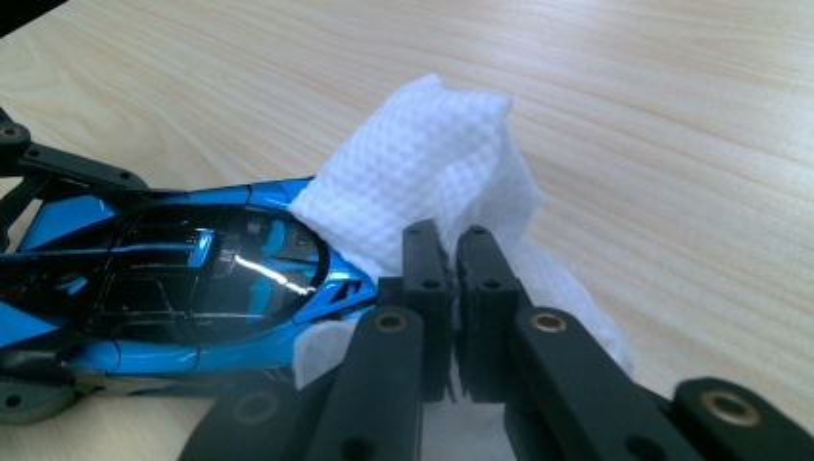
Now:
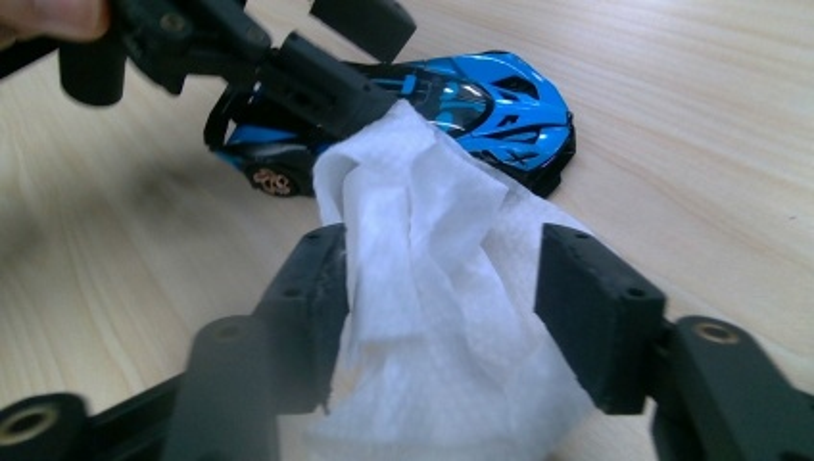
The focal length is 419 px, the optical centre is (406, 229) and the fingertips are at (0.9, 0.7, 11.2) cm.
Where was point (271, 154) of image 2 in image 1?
[9, 366]
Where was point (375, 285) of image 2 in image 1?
out of view
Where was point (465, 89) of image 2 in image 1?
[292, 239]
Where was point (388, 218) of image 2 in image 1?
out of view
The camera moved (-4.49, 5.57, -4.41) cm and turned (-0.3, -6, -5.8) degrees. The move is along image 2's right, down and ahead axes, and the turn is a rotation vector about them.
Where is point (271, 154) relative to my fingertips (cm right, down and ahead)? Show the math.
Match in image 1: (9, 366)
Lens distortion: small
With the camera's turn undone = (9, 366) rotated by (0.3, 6, 5.8) degrees = (75, 317)
Shift in x = 75 − 271 = -196 px
Pixels from centre = 75 − 406 = -331 px
Depth = (focal length × move right − pixels from centre × move ahead) ÷ shift = (419 × (-4.49) − (-331) × (-4.41)) ÷ (-196) = (-1881.31 − 1459.71) ÷ (-196) = -3341.02 ÷ (-196) = 17.0 cm
Right of the camera = (x − centre x) × depth ÷ focal length = (271 − 406) × 17.0 ÷ 419 = -5.5 cm
Down from the camera = (y − centre y) × depth ÷ focal length = (154 − 229) × 17.0 ÷ 419 = -3.0 cm
From the fingertips = (right, down, depth) − fingertips = (-5.5, -3.0, 17.0) − (0.9, 0.7, 11.2) = (-6.4, -3.7, 5.8) cm
Between the fingers? no
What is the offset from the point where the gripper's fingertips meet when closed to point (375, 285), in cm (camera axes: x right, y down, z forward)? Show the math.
Match in image 1: out of view, so can't triangulate
Estimated depth ≈ 9.7 cm
Right of the camera = (x − centre x) × depth ÷ focal length = (375 − 406) × 9.7 ÷ 419 = -0.7 cm
Down from the camera = (y − centre y) × depth ÷ focal length = (285 − 229) × 9.7 ÷ 419 = 1.3 cm
From the fingertips = (right, down, depth) − fingertips = (-0.7, 1.3, 9.7) − (0.9, 0.7, 11.2) = (-1.6, 0.6, -1.5) cm
Between the fingers? yes
